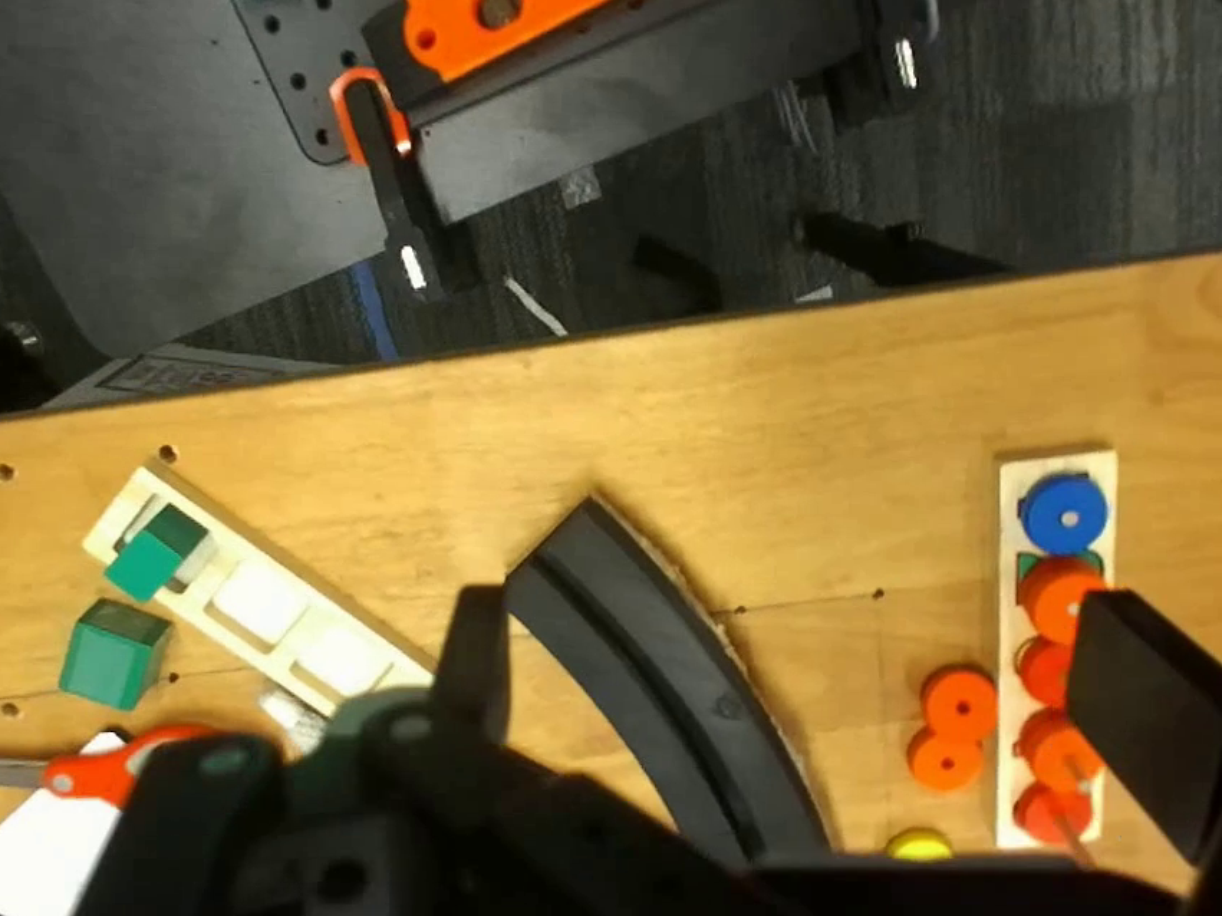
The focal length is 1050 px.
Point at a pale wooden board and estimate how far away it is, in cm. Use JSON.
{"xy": [1093, 463], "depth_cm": 48.7}
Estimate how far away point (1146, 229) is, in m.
1.259
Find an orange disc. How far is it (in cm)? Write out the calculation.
Pixel: (959, 689)
Opposite edges: (959, 666), (959, 740)
Apparent size = 740 - 666 = 74 px
Real size: about 3.8 cm
Distance = focal length * real size / apparent size = 1050 * 3.8 / 74 = 53.9 cm
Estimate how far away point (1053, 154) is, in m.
1.232
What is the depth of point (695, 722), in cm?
50.5
